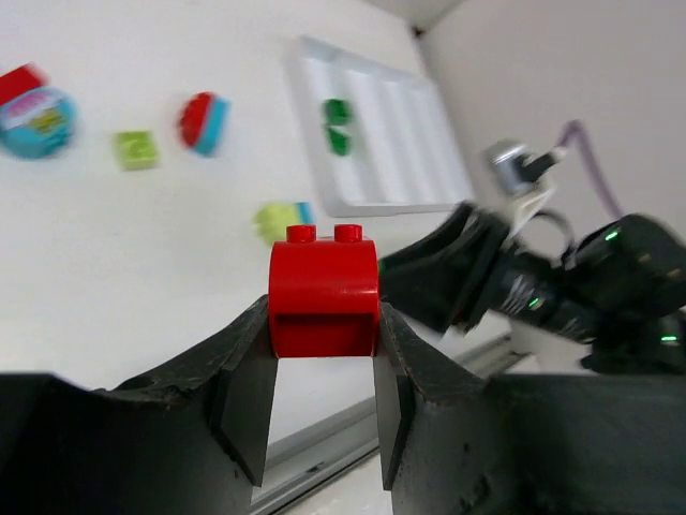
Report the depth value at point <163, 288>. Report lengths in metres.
0.412 metres
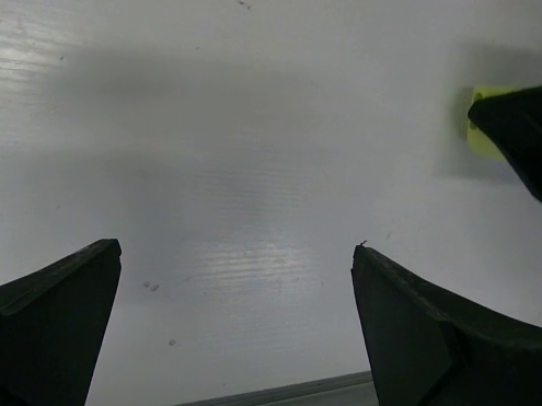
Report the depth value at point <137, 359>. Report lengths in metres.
0.248 metres
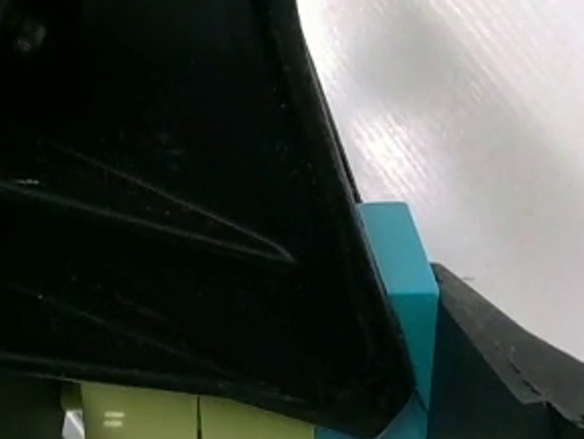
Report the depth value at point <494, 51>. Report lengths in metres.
0.314 metres
